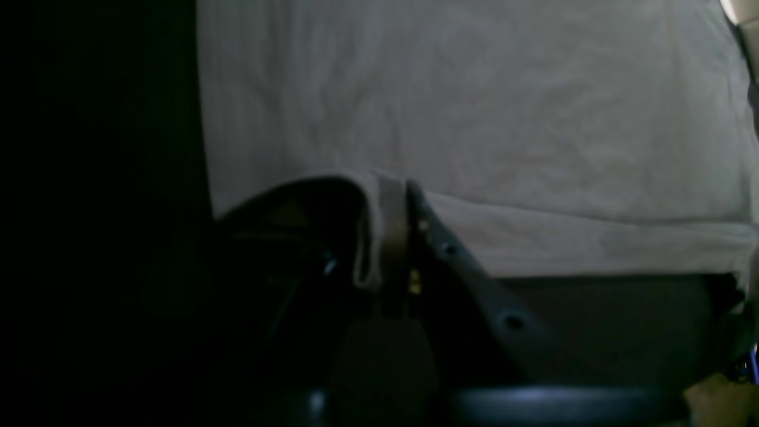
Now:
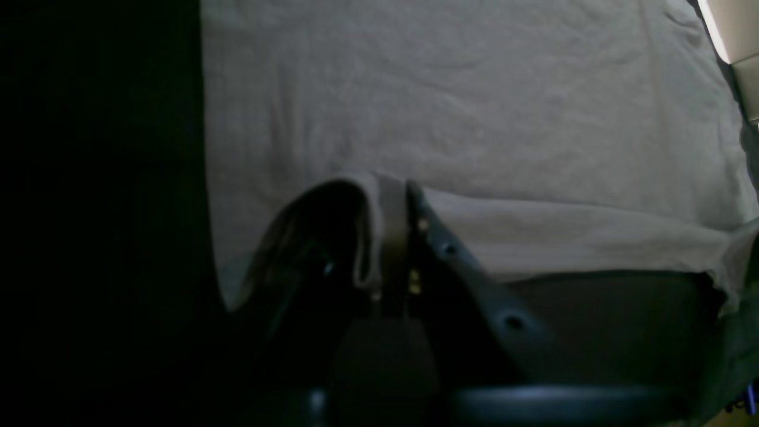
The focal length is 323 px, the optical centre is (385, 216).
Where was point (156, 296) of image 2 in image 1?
[153, 180]
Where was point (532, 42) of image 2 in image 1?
out of view
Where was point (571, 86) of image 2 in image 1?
[585, 18]
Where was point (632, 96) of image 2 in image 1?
[647, 36]
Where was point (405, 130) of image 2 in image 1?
[410, 42]
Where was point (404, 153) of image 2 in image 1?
[409, 66]
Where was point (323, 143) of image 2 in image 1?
[324, 45]
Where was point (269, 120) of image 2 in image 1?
[268, 15]
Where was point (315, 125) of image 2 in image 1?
[316, 26]
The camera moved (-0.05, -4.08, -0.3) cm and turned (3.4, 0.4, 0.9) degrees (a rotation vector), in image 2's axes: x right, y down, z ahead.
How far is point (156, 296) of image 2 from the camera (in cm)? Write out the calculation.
Match in image 1: (153, 180)
Lens distortion: small
Without the rotation = (153, 180) rotated by (-3.4, -0.4, -0.9) degrees = (150, 203)
Disparity in y = 203 - 296 = -93 px
Pixels from centre = 203 - 216 = -13 px
Depth = (focal length * move down - pixels from centre * move ahead) / disparity = (323 * (-4.08) - (-13) * (-0.3)) / (-93) = (-1317.84 - 3.9) / (-93) = -1321.74 / (-93) = 14.2 cm
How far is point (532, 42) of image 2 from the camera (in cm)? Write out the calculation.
Match in image 1: out of view, so can't triangulate
Depth by eye ~ 28.1 cm
